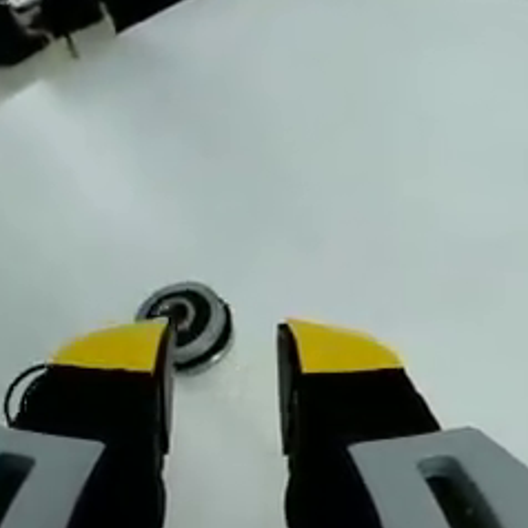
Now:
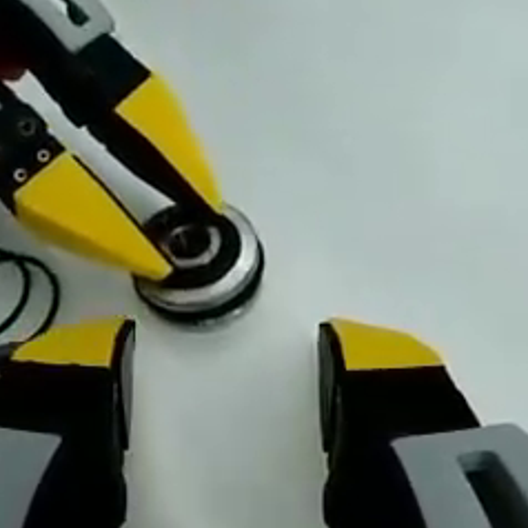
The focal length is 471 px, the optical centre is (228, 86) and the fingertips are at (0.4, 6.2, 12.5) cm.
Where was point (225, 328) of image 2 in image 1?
[206, 372]
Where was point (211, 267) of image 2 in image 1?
[190, 329]
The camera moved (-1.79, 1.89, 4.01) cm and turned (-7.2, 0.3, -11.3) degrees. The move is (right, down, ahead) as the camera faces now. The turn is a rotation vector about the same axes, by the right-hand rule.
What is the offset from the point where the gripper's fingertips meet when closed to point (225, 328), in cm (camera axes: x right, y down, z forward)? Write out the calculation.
Match in image 1: (206, 372)
Lens distortion: too large to triangulate
Depth by eye ≈ 13.4 cm
Right of the camera ≈ -0.1 cm
Down from the camera ≈ 7.6 cm
From the fingertips = (right, down, depth) − fingertips = (-0.1, 7.6, 13.4) − (0.4, 6.2, 12.5) = (-0.5, 1.4, 0.9) cm
Would closing now pinch that exact spot? maybe
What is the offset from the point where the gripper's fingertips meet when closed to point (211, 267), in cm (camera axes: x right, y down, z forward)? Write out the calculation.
Match in image 1: (190, 329)
Lens distortion: too large to triangulate
Depth by eye ≈ 13.1 cm
Right of the camera ≈ -0.5 cm
Down from the camera ≈ 5.3 cm
From the fingertips = (right, down, depth) − fingertips = (-0.5, 5.3, 13.1) − (0.4, 6.2, 12.5) = (-0.9, -0.9, 0.6) cm
Would closing now pinch that exact spot? maybe
